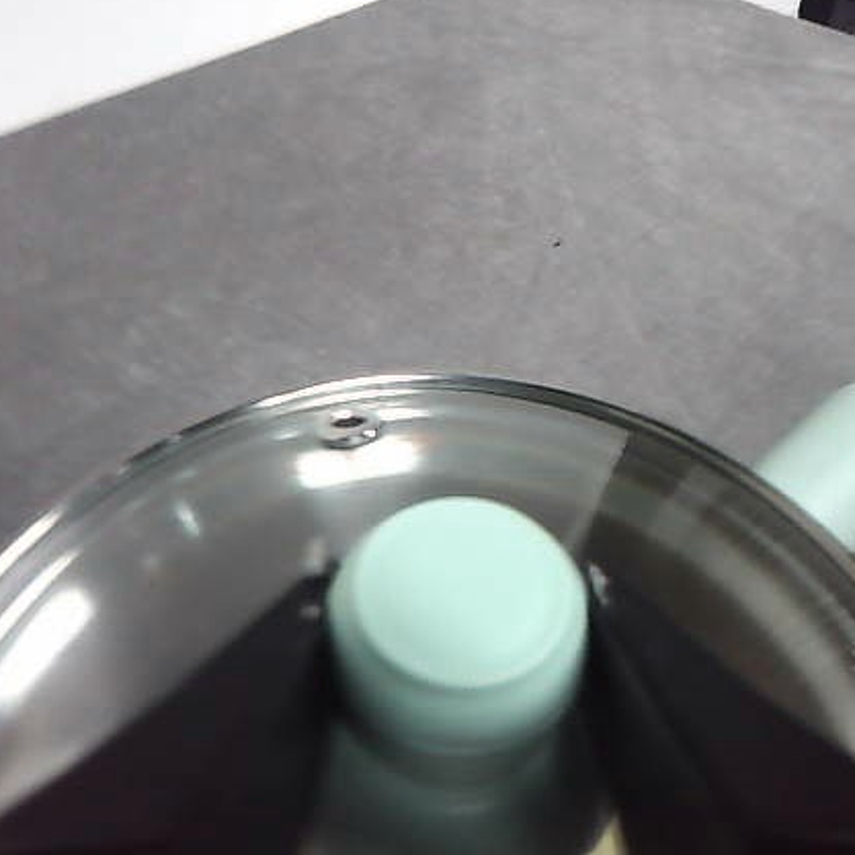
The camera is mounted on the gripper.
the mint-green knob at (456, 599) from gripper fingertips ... 2.1 centimetres
